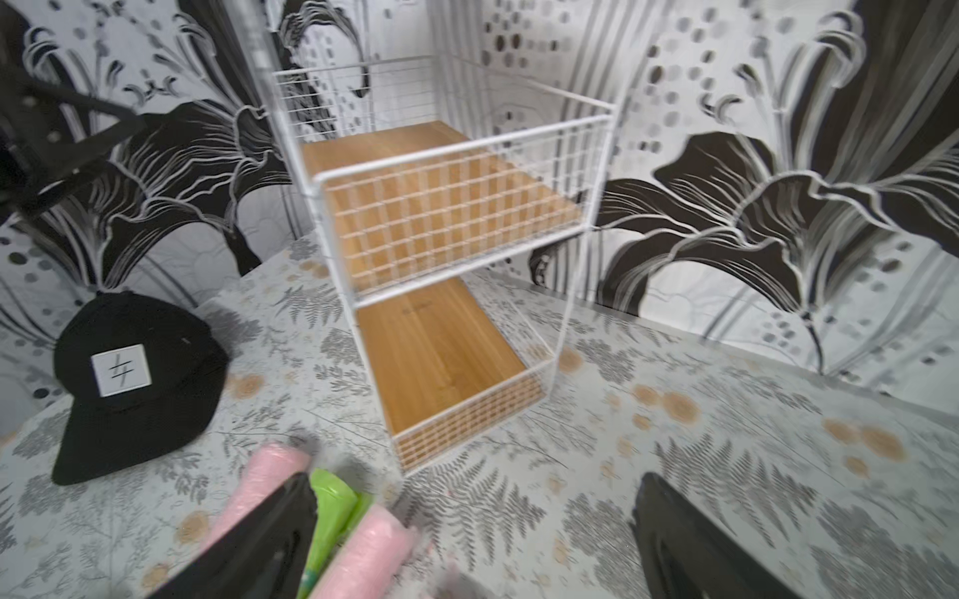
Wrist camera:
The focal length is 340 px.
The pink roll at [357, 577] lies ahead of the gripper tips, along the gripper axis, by 8.8cm.
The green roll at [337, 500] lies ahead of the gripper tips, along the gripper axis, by 14.3cm.
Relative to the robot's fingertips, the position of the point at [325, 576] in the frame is lower.
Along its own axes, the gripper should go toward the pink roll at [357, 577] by 9.8cm to the left and 22.6cm down.
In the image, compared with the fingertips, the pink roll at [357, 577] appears lower.
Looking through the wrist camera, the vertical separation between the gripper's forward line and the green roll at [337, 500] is 21.5cm down.
